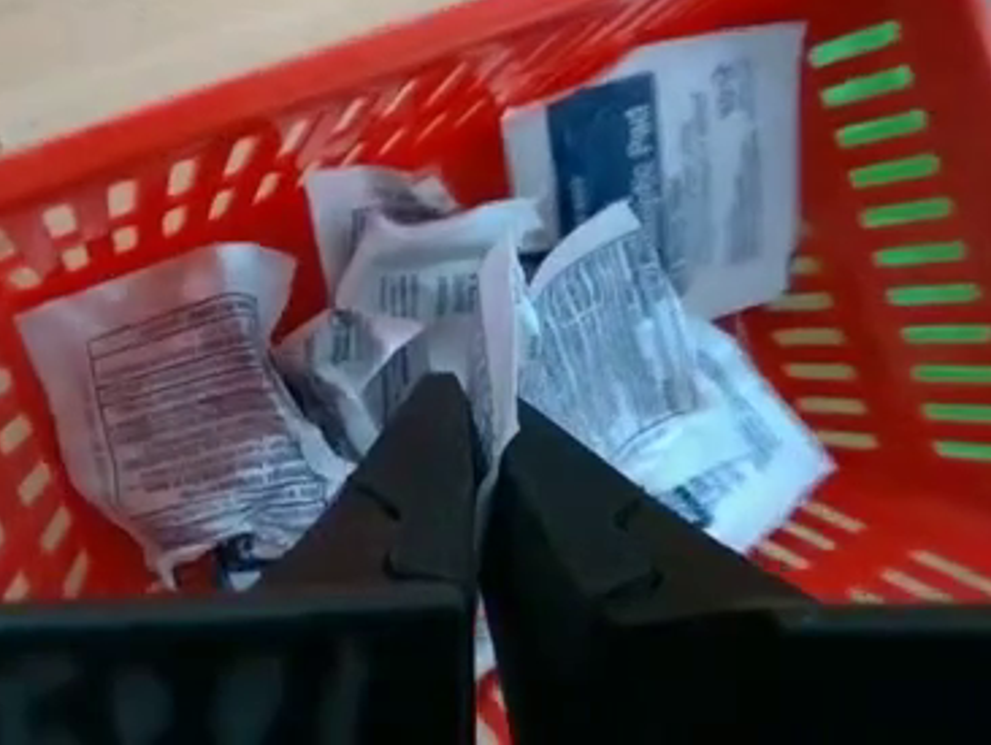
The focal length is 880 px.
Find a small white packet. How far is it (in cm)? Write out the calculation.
Position in the image: (339, 350)
Opposite edges: (273, 353), (389, 393)
Size in the image = √((389 - 273)² + (393 - 353)²) = 123 px
Real size ≈ 1.8 cm
Distance from the camera = focal length · real size / size in the image = 880 · 1.8 / 123 = 12.9 cm
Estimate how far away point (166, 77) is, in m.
0.139
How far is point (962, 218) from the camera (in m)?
0.132
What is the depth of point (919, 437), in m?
0.151
